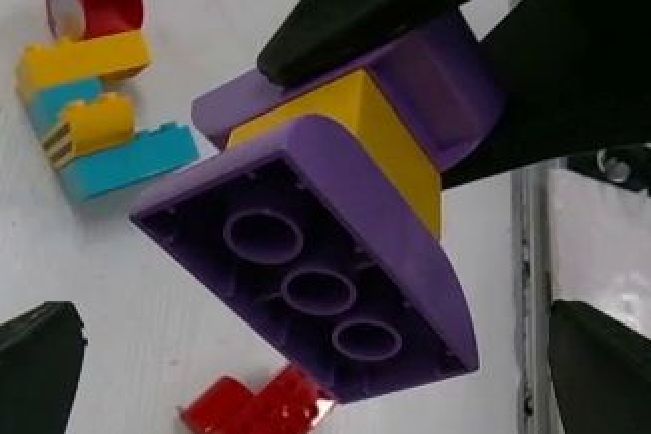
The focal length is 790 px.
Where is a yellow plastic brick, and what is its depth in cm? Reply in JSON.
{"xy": [113, 59], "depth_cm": 41.0}
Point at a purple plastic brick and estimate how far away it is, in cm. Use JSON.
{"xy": [290, 226], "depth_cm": 12.6}
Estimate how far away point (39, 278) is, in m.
0.393
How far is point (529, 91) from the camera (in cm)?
16.7
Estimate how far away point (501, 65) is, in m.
0.178
